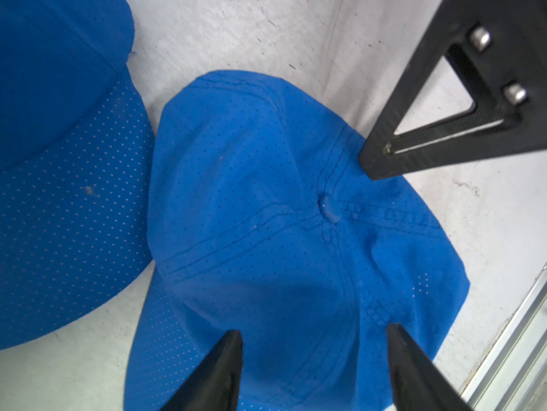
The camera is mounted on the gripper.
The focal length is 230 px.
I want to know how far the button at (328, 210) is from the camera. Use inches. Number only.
5.3
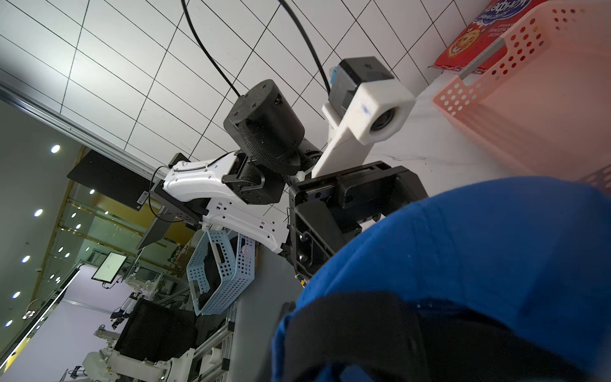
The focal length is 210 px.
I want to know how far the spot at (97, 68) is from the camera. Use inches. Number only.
22.3
